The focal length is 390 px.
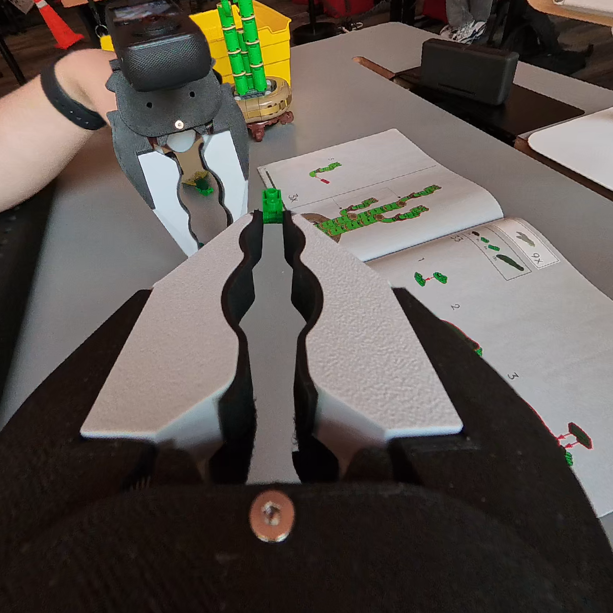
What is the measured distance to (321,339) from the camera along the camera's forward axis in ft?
0.276

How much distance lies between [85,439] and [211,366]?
24 mm

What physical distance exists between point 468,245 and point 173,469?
29.6 centimetres

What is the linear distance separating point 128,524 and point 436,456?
4.6 centimetres

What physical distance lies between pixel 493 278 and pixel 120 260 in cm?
31.9

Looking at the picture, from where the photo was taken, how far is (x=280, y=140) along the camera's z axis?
0.470 m

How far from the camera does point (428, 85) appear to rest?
1.696 feet

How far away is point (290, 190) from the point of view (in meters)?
0.397

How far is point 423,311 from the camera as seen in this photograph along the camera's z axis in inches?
3.63

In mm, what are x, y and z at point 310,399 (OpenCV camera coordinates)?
(0, 16, 75)

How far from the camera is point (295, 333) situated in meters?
0.283

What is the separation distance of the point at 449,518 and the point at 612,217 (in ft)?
1.200

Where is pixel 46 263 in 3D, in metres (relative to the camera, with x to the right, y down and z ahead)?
(-0.259, -0.045, 0.359)

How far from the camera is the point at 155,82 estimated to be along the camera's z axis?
172mm

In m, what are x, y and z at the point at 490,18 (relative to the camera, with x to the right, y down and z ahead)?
(1.207, -1.914, 2.367)

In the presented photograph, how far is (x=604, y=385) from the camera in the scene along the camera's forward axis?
0.793 ft

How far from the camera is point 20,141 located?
0.315 meters

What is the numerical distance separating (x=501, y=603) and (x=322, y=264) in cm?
7.2
